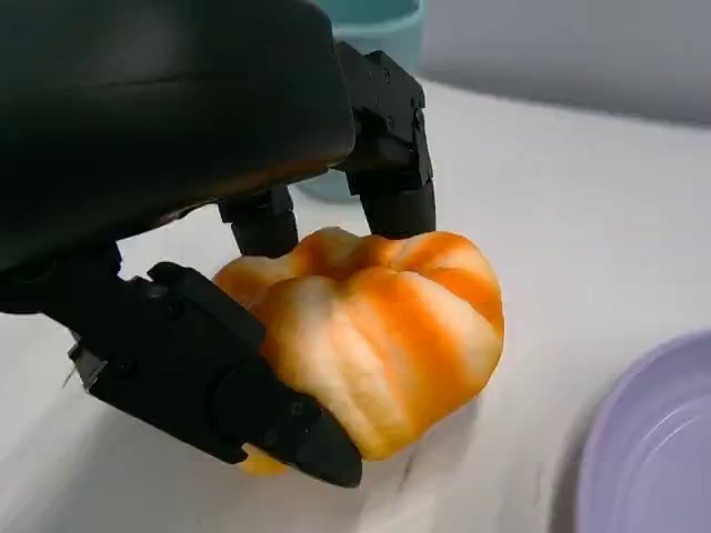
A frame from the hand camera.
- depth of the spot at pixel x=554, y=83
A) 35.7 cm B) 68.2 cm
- A)
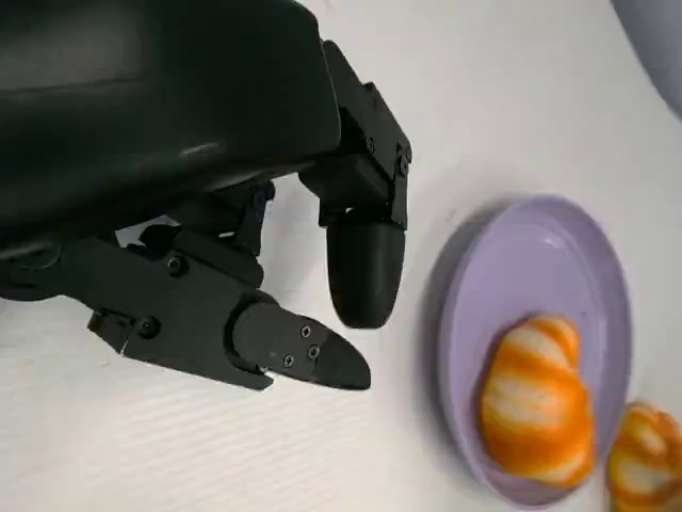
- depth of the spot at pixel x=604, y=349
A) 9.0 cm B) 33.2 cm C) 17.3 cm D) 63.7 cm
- B)
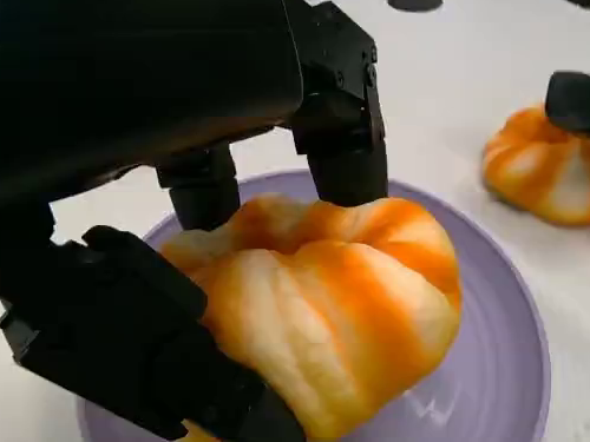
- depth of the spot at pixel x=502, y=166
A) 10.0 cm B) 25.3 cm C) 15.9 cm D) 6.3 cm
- B)
